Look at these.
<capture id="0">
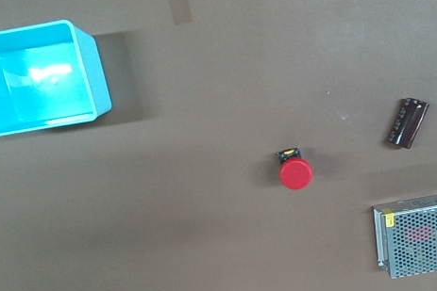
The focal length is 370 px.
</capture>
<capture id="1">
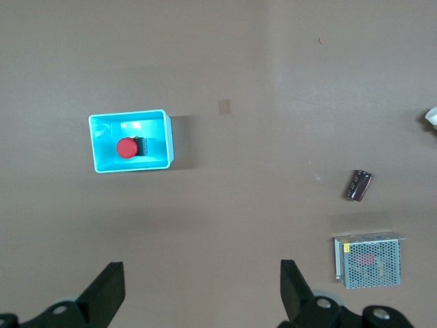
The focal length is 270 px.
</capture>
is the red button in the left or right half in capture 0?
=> Right
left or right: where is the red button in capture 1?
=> Left
